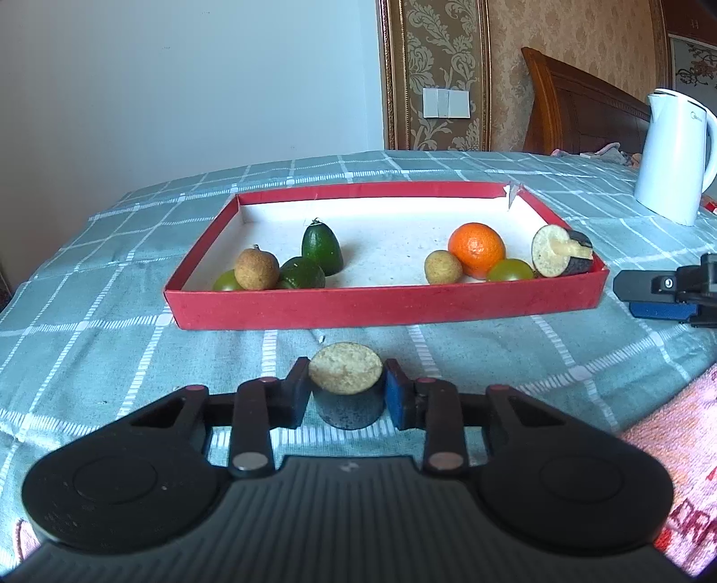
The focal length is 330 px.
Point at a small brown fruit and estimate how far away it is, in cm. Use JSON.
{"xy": [442, 268], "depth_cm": 22.0}
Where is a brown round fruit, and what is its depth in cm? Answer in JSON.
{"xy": [256, 269], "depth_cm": 18.5}
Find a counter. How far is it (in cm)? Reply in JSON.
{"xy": [90, 278], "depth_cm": 28.3}
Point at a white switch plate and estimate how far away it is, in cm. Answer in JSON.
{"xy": [446, 102], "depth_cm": 84.1}
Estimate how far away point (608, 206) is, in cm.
39.2
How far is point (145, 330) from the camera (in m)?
0.214
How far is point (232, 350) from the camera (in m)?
0.197
